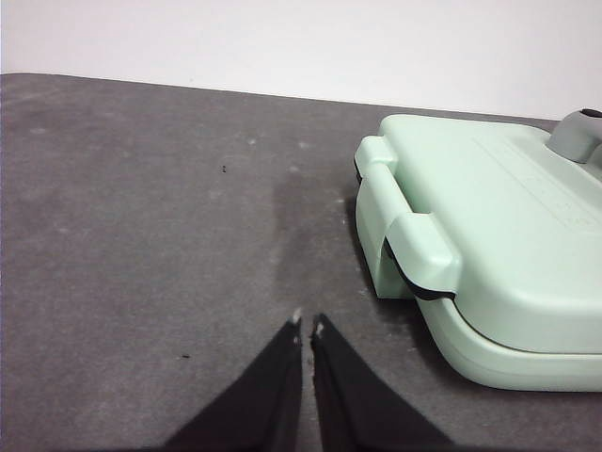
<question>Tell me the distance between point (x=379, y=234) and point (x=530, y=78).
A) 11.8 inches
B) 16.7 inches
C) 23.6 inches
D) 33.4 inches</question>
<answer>C</answer>
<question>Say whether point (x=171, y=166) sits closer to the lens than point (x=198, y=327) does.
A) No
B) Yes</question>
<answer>A</answer>
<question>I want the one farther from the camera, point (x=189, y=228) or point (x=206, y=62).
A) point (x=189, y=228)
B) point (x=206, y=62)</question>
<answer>B</answer>
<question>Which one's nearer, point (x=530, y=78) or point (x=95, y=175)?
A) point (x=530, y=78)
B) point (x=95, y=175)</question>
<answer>B</answer>
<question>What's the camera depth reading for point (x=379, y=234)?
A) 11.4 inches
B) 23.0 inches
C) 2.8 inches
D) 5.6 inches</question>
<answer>A</answer>
